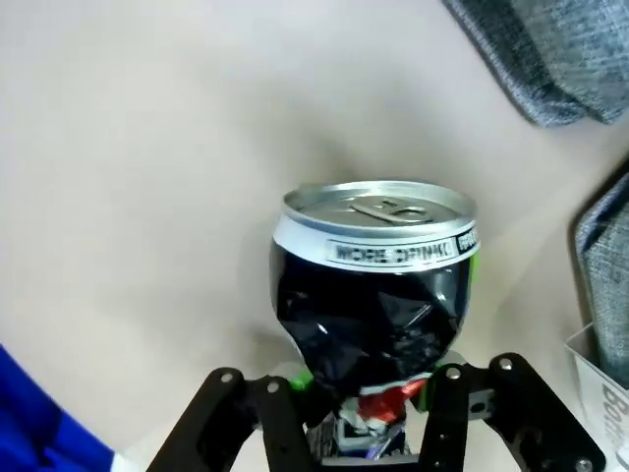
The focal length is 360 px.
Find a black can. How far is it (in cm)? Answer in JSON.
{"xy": [374, 285], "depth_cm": 8.5}
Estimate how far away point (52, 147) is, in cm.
12.9
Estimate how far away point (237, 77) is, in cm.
11.9
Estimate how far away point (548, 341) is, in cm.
16.7
